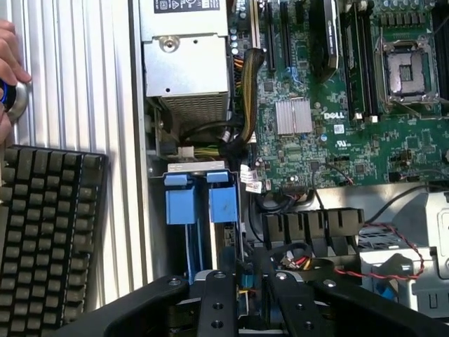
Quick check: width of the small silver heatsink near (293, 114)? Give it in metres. Something like 0.043 metres.
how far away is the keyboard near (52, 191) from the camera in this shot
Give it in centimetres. The depth is 33.8 centimetres.
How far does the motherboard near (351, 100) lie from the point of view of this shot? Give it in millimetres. It's roughly 351 millimetres from the lens.
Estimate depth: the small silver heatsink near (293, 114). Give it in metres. Roughly 0.349 metres.
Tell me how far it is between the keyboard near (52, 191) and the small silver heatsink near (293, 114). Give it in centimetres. Best guess: 31.6 centimetres.
